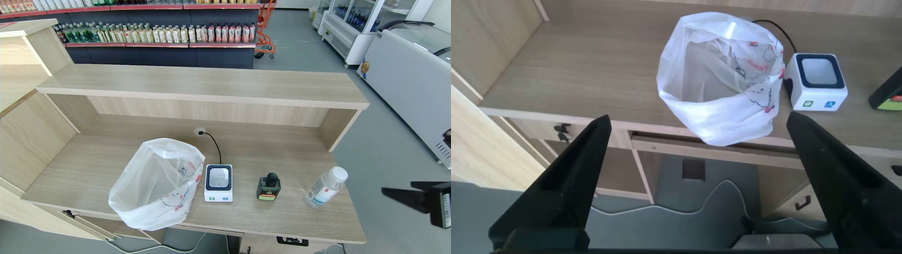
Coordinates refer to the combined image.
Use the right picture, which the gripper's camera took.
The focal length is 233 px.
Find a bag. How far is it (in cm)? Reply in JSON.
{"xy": [722, 71], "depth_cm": 54.3}
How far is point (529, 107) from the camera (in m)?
0.49
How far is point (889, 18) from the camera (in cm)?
69.3
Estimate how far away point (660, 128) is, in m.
0.47
